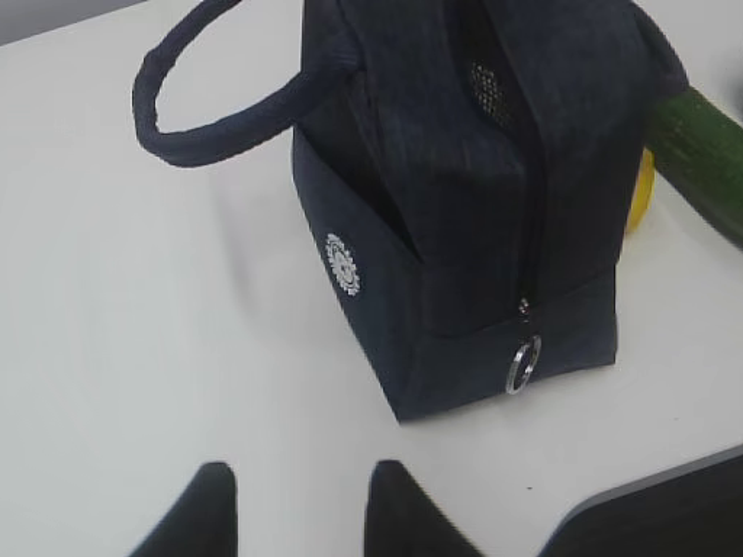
Q1. how far should the hand go to the side and up or down to be in front of the cucumber at column 707, row 160
A1. The move is 24.0 cm to the right and 1.2 cm up.

Q2. how far should the hand go to the side and up or down to be in front of the bag at column 475, row 218
A2. The move is 7.0 cm to the right and 1.2 cm up.

Q3. Range to the bag at column 475, row 218?
A3. Estimated at 27.7 cm.

Q4. Estimate how much forward motion is left before the fingertips draw even with the cucumber at column 707, row 160.
A4. 32.6 cm in the pointing direction.

